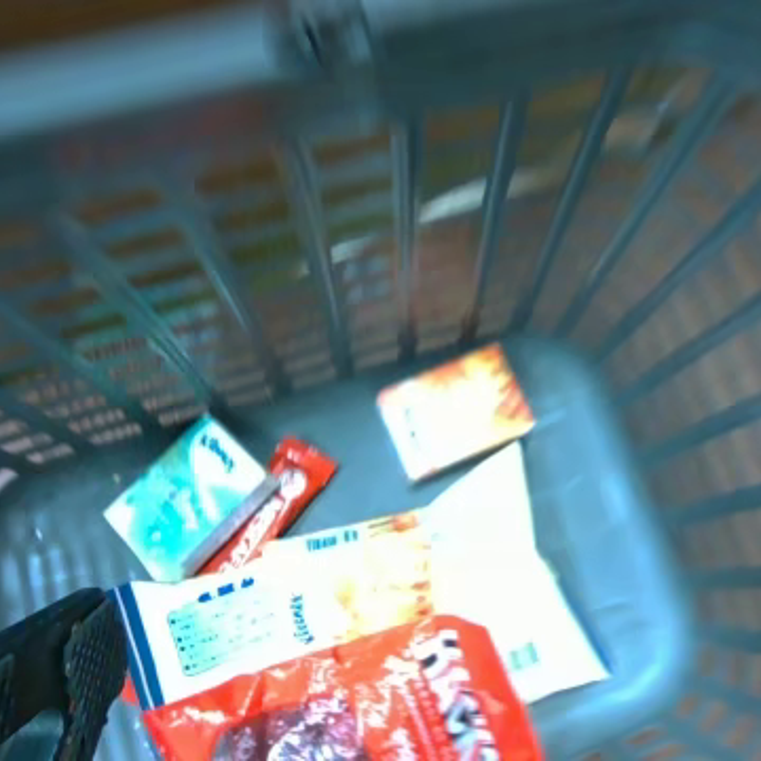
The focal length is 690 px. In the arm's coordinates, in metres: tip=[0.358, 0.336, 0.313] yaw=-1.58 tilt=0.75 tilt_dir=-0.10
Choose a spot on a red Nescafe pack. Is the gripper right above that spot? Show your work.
Red Nescafe pack: at (402, 696)
Spot straight below the gripper: (417, 597)
Offset right in the picture ≈ -0.006 m
Offset up in the picture ≈ -0.043 m
Picture right, in the arm's axes = (cos(yaw), sin(yaw)) = (cos(-1.58), sin(-1.58)) = (-0.009, -1.000)
Picture up, in the arm's axes = (-sin(yaw), cos(yaw)) = (1.000, -0.009)
Move = offset right × picture right + offset up × picture up = -0.006 × (-0.009, -1.000) + (-0.043) × (1.000, -0.009) = (-0.043, 0.006) m
Goal = tip + move = (0.358, 0.336) + (-0.043, 0.006) = (0.315, 0.342) m
Length of the move = √((-0.043)² + 0.006²) = 0.043 m
Lined up (within 0.02 m)? 0.043 ≥ 0.02, so no
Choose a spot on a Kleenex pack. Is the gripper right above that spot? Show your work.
Kleenex pack: at (203, 487)
Spot straight below the gripper: (417, 597)
Offset right in the picture ≈ -0.110 m
Offset up in the picture ≈ 0.053 m
Picture right, in the arm's axes = (cos(yaw), sin(yaw)) = (cos(-1.58), sin(-1.58)) = (-0.009, -1.000)
Picture up, in the arm's axes = (-sin(yaw), cos(yaw)) = (1.000, -0.009)
Move = offset right × picture right + offset up × picture up = -0.110 × (-0.009, -1.000) + 0.053 × (1.000, -0.009) = (0.054, 0.110) m
Goal = tip + move = (0.358, 0.336) + (0.054, 0.110) = (0.412, 0.446) m
Length of the move = √(0.054² + 0.110²) = 0.123 m
Lined up (within 0.02 m)? 0.123 ≥ 0.02, so no
